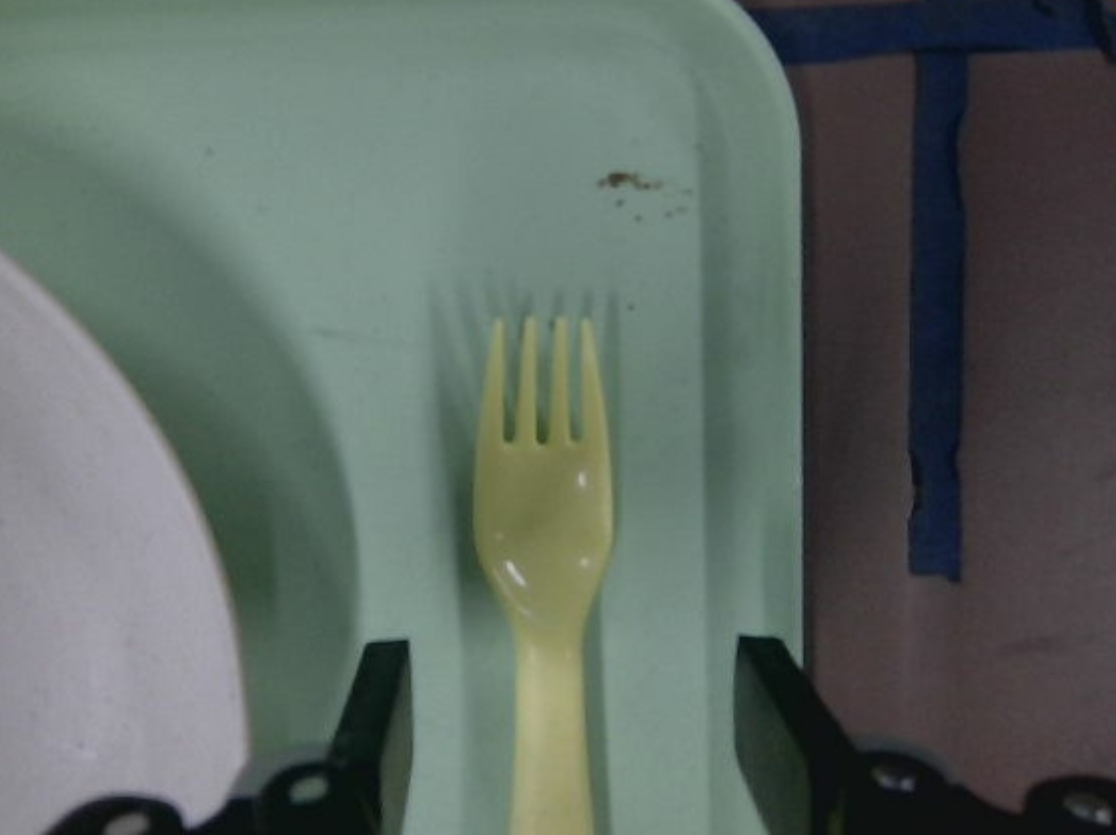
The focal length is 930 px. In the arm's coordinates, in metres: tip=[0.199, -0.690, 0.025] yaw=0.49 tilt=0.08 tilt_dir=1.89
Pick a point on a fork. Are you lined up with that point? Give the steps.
Fork: pixel (545, 535)
Spot straight below the gripper: (565, 662)
Error right in the image ~ -0.003 m
Error up in the image ~ 0.024 m
Image right, in the arm's axes = (cos(yaw), sin(yaw)) = (cos(0.49), sin(0.49)) = (0.882, 0.471)
Image up, in the arm's axes = (-sin(yaw), cos(yaw)) = (-0.471, 0.882)
Move = error right * image right + error up * image up = -0.003 * (0.882, 0.471) + 0.024 * (-0.471, 0.882) = (-0.014, 0.020) m
Target = tip + move = (0.199, -0.690) + (-0.014, 0.020) = (0.185, -0.670) m
Distance to move = sqrt((-0.014)**2 + 0.020**2) = 0.024 m
Lined up (within 0.02 m)? 0.024 >= 0.02, so no
